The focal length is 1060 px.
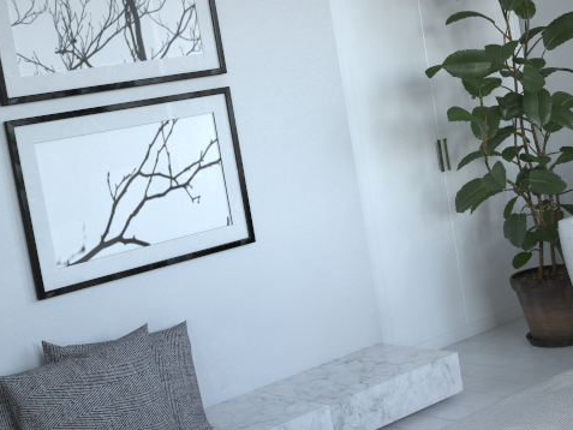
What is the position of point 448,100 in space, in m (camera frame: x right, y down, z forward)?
(0.66, -0.46, 4.30)

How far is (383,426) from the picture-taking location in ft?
11.3

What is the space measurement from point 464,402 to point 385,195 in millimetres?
904

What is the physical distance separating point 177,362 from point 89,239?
45cm

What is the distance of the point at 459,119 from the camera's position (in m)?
3.65

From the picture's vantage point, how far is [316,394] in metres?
3.38

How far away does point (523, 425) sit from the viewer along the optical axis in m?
3.23

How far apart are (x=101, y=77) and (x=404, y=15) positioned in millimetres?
1448

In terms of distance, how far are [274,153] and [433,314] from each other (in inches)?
41.8

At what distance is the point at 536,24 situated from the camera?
14.9 feet

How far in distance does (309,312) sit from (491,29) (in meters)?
1.57

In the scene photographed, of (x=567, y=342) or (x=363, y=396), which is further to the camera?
(x=567, y=342)

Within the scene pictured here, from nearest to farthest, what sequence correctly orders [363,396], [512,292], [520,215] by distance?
1. [363,396]
2. [520,215]
3. [512,292]

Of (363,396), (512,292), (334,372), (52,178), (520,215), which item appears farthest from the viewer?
(512,292)

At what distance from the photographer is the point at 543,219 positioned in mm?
4269

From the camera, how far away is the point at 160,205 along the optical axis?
331 cm

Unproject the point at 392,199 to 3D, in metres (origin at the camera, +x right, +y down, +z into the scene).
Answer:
(0.41, -0.06, 4.10)

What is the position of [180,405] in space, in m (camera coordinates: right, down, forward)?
(-0.31, 0.55, 3.10)

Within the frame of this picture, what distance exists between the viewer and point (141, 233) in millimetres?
3272

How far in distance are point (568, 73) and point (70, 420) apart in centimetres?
266

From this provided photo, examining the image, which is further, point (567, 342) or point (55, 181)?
point (567, 342)

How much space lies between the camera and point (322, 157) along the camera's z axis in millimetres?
3752

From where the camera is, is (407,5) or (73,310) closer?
(73,310)
